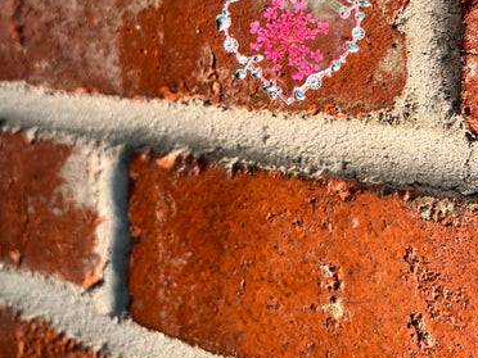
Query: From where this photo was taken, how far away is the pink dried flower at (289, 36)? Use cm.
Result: About 24.3cm.
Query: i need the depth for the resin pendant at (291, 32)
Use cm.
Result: About 24.3cm.
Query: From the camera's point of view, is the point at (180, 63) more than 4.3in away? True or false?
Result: True.
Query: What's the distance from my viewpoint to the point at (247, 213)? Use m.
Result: About 0.258m.
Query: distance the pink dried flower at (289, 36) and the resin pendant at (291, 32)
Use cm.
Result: About 0.1cm.
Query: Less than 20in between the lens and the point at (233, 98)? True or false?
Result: True.
